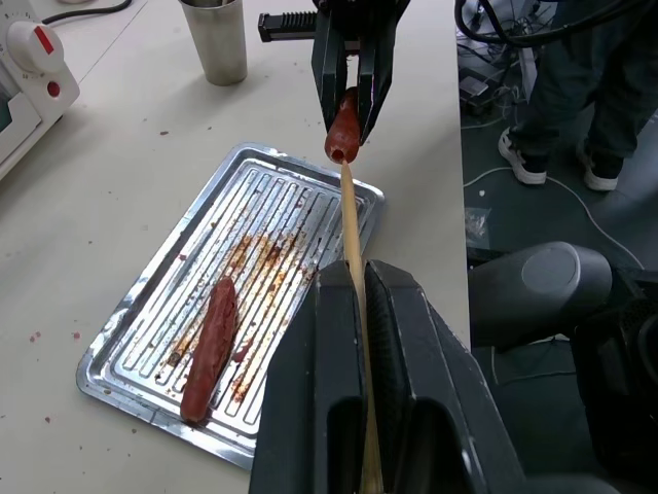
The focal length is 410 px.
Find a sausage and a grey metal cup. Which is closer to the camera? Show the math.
Sausage: pixel (218, 331), depth ≈ 26.6 cm
Grey metal cup: pixel (216, 21), depth ≈ 39.4 cm
Depths: 26.6 < 39.4
Closer to the camera: sausage
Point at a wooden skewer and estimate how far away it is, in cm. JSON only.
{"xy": [371, 472], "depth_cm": 6.9}
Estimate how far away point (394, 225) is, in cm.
32.6
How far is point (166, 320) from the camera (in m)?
0.285
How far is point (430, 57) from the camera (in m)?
0.467
